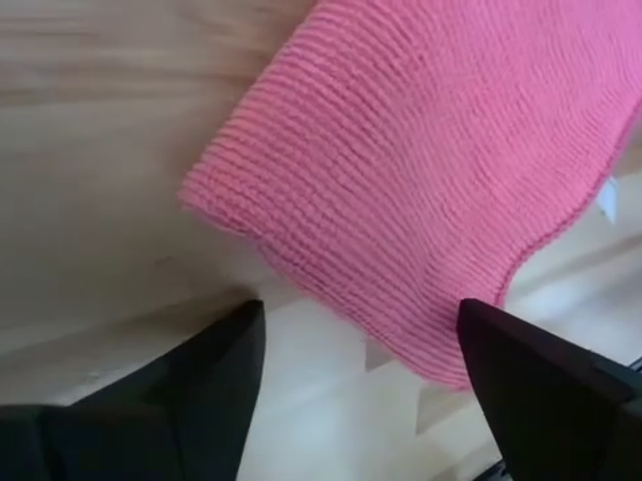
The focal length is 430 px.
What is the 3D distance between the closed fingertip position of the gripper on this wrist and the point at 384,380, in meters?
0.03

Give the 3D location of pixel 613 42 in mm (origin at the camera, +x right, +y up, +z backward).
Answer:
(88, 60, -130)

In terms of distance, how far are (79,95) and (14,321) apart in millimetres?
39

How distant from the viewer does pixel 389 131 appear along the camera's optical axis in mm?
90

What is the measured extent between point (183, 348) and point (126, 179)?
3.1 cm

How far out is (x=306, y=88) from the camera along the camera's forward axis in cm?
8.0

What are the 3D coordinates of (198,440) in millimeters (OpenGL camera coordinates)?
(-19, -30, -65)

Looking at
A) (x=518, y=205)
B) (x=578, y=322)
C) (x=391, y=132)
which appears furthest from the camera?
(x=578, y=322)

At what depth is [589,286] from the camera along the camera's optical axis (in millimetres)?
190

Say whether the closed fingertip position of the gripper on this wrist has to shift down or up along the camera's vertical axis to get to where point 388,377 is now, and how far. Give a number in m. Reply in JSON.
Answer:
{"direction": "down", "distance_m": 0.021}

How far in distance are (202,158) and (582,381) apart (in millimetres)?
71

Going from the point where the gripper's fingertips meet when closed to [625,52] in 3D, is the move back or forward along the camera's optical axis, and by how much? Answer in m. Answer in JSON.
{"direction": "forward", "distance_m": 0.025}

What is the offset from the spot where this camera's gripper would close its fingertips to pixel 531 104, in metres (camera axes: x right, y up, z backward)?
(0.049, 0.058, -0.010)

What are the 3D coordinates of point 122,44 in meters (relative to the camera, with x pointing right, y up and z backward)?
(-0.031, 0.030, -0.067)

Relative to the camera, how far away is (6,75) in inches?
2.39

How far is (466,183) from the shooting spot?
0.372ft

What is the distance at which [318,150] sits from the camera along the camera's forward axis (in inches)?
3.27

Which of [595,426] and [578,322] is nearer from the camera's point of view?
[595,426]

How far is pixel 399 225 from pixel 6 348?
0.260 ft

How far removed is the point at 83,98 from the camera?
66 millimetres

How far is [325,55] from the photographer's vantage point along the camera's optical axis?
3.14 inches

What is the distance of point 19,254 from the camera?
0.07 meters

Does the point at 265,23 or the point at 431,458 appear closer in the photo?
the point at 265,23

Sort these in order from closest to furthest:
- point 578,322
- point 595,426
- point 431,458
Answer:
point 595,426 → point 431,458 → point 578,322

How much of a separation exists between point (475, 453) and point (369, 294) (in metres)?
0.12

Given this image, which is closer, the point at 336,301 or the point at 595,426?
the point at 595,426

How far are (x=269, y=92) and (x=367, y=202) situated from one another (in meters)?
0.03
